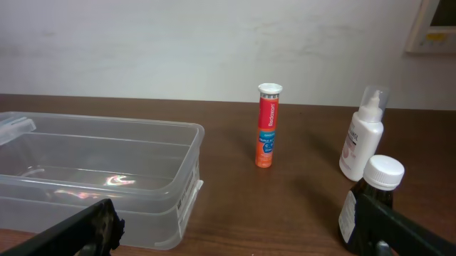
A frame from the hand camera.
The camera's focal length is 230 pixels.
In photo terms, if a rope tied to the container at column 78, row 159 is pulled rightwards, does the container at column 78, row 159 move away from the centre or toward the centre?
Toward the centre

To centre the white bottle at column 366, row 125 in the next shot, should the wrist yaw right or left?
Right

